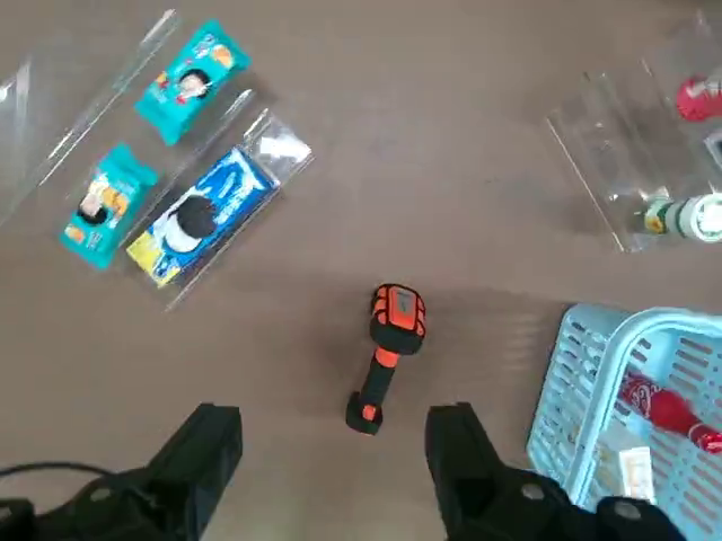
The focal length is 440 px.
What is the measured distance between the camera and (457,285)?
616 millimetres

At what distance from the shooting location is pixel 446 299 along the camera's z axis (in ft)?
2.030

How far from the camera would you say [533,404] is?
653 millimetres

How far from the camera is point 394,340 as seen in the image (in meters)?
0.532

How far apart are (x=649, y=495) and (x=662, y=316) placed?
0.699 feet

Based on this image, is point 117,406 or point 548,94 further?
point 117,406

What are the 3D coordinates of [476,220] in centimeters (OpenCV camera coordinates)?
(15.4, -7.6, 60.1)

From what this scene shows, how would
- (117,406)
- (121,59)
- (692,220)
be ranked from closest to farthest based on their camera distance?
(692,220), (121,59), (117,406)

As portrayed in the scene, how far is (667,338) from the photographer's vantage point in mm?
638

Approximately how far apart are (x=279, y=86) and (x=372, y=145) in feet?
0.466

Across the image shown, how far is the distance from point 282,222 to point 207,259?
0.378 feet

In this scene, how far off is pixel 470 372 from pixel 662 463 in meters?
0.298

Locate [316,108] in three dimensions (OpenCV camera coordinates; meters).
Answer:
(-0.063, -0.217, 0.567)

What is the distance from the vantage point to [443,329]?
2.056 ft

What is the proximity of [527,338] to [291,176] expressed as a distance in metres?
0.406

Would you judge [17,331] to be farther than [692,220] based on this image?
Yes

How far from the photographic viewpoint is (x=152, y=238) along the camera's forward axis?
504 mm

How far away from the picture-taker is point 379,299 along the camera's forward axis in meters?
0.579

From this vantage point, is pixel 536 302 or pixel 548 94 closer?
pixel 548 94

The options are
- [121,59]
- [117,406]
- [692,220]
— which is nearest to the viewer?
[692,220]

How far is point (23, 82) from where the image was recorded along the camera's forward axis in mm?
547

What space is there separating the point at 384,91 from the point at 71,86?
0.398m

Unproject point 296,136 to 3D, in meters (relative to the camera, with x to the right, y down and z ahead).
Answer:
(-0.090, -0.182, 0.572)
